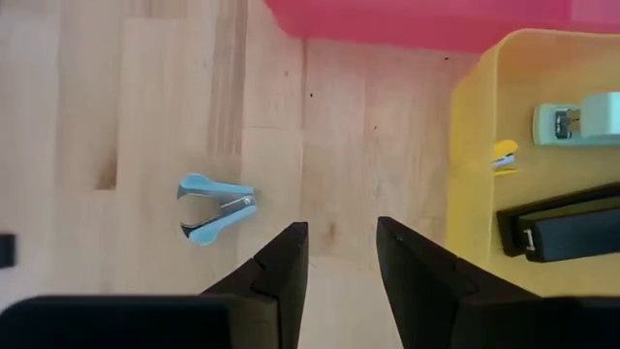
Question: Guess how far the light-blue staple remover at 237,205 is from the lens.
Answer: around 228 millimetres

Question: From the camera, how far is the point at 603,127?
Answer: around 204 millimetres

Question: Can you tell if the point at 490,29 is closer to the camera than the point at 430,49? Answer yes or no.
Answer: yes

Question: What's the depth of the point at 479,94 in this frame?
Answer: around 206 millimetres

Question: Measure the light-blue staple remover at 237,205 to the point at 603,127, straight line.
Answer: around 252 millimetres

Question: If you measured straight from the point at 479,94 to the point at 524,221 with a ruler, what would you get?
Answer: around 102 millimetres

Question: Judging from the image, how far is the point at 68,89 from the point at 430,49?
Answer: around 285 millimetres

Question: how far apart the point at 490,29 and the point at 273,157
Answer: around 174 millimetres

